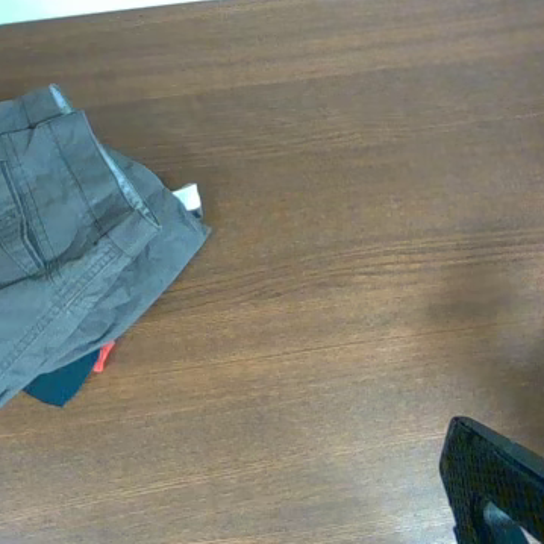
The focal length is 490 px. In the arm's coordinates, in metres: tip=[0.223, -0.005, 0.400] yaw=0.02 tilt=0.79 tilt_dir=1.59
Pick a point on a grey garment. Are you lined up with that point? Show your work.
Grey garment: at (18, 238)
Where the gripper would land if it went straight down: (204, 444)
Gap right in the image: about -0.168 m
Gap up in the image: about 0.172 m
Image right, in the arm's axes = (cos(yaw), sin(yaw)) = (cos(0.02), sin(0.02)) = (1.000, 0.020)
Image up, in the arm's axes = (-sin(yaw), cos(yaw)) = (-0.020, 1.000)
Move = gap right * image right + gap up * image up = -0.168 * (1.000, 0.020) + 0.172 * (-0.020, 1.000) = (-0.171, 0.169) m
Target = tip + move = (0.223, -0.005) + (-0.171, 0.169) = (0.052, 0.164) m
Distance to move = sqrt((-0.171)^2 + 0.169^2) = 0.240 m
Lined up (within 0.02 m)? 0.240 >= 0.02, so no
